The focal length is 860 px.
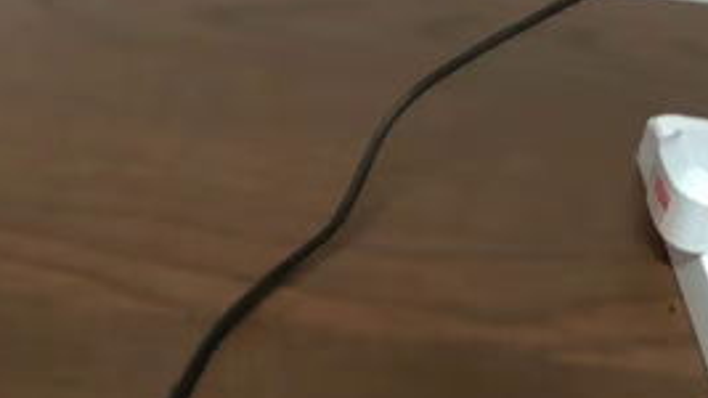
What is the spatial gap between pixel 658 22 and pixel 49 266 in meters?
0.411

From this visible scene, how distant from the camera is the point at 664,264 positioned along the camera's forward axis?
14.49 inches

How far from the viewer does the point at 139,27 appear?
511mm

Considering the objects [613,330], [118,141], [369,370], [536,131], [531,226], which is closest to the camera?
[369,370]

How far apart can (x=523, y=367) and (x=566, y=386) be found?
0.016 m

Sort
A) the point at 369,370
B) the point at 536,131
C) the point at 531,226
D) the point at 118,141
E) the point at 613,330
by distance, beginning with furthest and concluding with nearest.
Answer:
the point at 536,131, the point at 118,141, the point at 531,226, the point at 613,330, the point at 369,370

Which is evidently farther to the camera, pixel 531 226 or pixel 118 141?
pixel 118 141

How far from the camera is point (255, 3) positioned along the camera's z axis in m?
0.543

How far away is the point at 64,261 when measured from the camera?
13.80 inches

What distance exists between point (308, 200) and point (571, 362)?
0.134 metres

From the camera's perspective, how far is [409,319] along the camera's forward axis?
335 millimetres

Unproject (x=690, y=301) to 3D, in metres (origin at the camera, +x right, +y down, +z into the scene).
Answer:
(0.135, 0.040, 0.344)

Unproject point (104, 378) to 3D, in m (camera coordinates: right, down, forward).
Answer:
(-0.085, 0.061, 0.306)

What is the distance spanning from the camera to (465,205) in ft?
1.288

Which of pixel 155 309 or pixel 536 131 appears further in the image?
pixel 536 131

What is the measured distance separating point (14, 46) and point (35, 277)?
0.645 feet

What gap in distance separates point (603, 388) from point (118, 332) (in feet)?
0.577

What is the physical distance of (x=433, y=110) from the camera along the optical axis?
1.495 ft

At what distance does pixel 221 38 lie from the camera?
50.4 centimetres

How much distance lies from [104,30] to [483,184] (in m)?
0.249

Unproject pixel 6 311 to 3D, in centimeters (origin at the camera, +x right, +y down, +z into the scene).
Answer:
(-12.8, 4.1, 32.7)

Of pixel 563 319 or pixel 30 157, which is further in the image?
pixel 30 157

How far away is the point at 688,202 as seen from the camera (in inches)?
12.96
